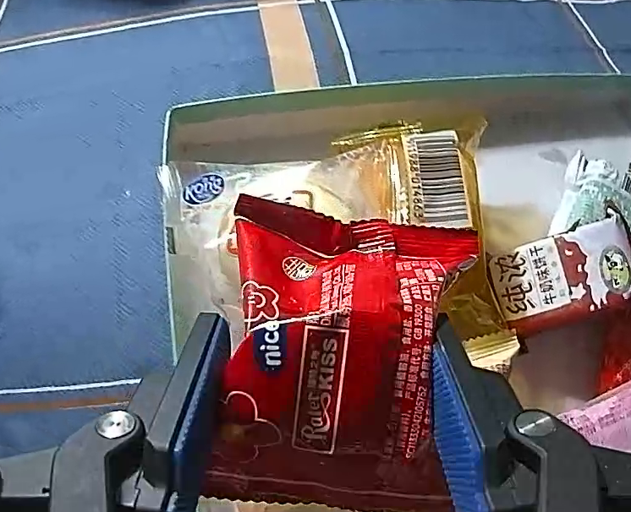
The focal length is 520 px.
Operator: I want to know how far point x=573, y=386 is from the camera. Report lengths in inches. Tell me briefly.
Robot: Relative to the camera, point x=573, y=386 sits at a depth of 8.7 inches.
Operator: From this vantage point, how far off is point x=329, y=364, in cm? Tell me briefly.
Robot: Seen from the camera, point x=329, y=364 lies at a depth of 10.8 centimetres.
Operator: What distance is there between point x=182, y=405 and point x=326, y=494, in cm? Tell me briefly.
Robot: Taking depth into account, point x=182, y=405 and point x=326, y=494 are 4.6 centimetres apart.
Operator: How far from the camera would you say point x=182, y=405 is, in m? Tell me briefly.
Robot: The distance between the lens and point x=182, y=405 is 0.086 metres.
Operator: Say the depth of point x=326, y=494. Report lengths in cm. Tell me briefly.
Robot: The z-distance from the camera to point x=326, y=494 is 11.2 centimetres.
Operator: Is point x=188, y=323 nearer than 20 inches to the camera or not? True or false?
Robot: true
